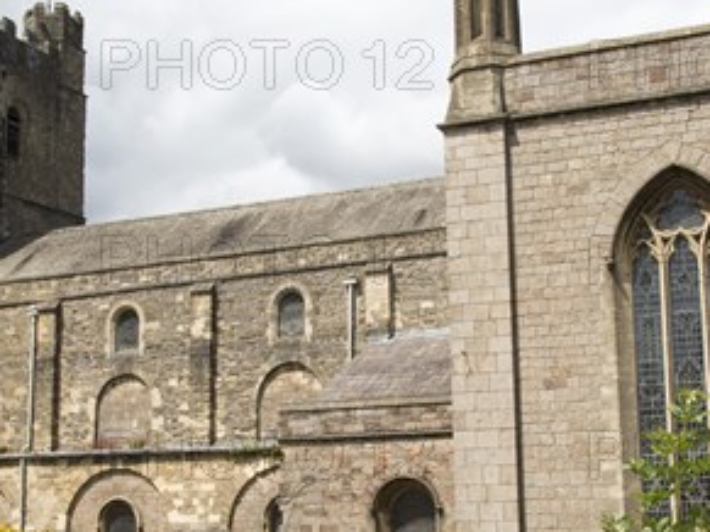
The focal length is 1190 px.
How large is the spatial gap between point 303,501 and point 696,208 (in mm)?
7280

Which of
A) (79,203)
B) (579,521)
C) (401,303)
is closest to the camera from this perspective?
(579,521)

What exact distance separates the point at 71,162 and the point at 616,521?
4027 cm

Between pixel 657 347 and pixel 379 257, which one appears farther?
pixel 379 257

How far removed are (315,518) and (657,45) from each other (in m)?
8.48

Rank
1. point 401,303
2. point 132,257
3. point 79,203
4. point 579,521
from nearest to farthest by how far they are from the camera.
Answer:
1. point 579,521
2. point 401,303
3. point 132,257
4. point 79,203

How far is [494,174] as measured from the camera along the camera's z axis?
16.6 meters

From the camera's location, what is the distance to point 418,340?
2305 centimetres

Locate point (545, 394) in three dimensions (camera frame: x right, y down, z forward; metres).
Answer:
(2.51, 1.69, 15.66)

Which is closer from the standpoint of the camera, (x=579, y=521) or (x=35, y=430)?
(x=579, y=521)

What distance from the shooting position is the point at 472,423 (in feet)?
51.8

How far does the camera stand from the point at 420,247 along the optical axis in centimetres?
2836

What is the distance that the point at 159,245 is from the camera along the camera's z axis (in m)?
35.2

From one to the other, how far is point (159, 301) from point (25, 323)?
4.71 metres

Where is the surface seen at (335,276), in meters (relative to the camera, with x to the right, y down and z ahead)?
(-0.48, 0.28, 29.46)

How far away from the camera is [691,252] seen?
620 inches

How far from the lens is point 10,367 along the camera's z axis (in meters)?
33.9

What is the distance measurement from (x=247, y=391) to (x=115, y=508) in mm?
4478

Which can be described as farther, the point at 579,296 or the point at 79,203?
the point at 79,203

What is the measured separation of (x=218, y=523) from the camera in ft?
90.8

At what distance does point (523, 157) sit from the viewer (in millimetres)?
16544

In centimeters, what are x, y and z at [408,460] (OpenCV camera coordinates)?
(81, 293, 1783)

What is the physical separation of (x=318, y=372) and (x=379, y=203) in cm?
559
